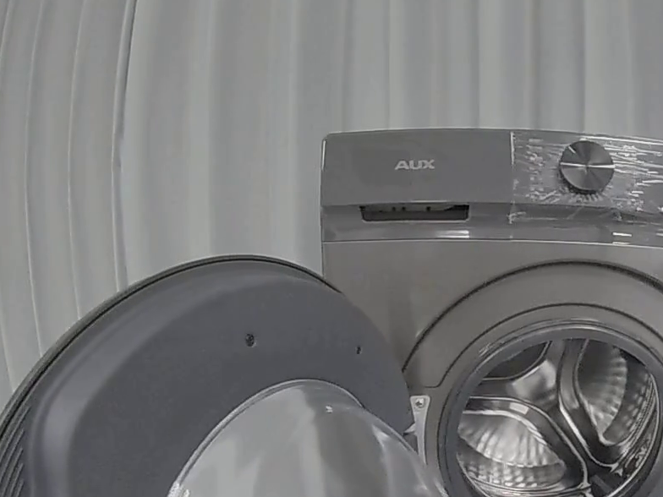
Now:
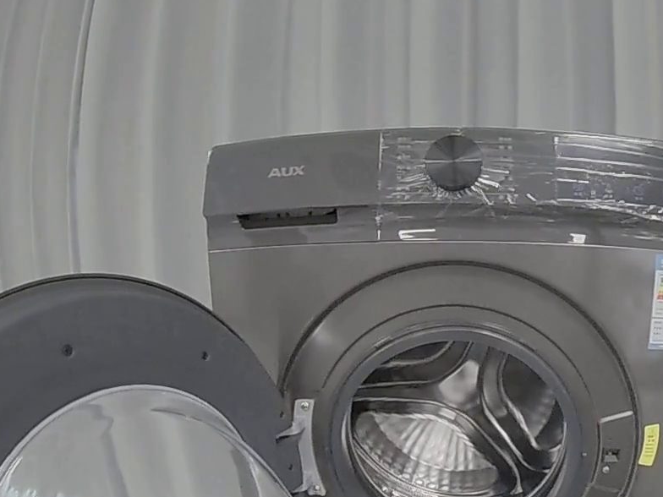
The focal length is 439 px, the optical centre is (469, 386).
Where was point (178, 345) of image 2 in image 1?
[339, 337]
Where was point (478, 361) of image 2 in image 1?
[554, 359]
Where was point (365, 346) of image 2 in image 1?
[490, 341]
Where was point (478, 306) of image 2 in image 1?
[598, 305]
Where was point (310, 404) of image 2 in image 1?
[425, 400]
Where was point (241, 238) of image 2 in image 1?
[361, 230]
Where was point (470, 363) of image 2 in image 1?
[546, 362]
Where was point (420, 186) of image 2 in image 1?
[553, 188]
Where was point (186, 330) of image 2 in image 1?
[345, 321]
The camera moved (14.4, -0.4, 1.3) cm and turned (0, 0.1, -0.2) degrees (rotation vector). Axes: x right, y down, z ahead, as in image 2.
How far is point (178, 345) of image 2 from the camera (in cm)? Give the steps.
Match in image 1: (339, 337)
Lens distortion: too large to triangulate
Depth by eye ≈ 33.5 cm
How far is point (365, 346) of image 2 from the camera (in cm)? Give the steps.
Match in image 1: (490, 341)
Lens distortion: small
Corrected for the turn = (490, 341) rotated by (0, -0.1, 0.2) degrees = (489, 341)
Parallax in x = 489 − 365 = 124 px
Pixels from centre = 489 − 469 = 20 px
Depth = (focal length × move right − pixels from centre × move ahead) ÷ parallax = (439 × 14.4 − 20 × 1.3) ÷ 124 = (6321.6 − 26) ÷ 124 = 6295.6 ÷ 124 = 50.8 cm
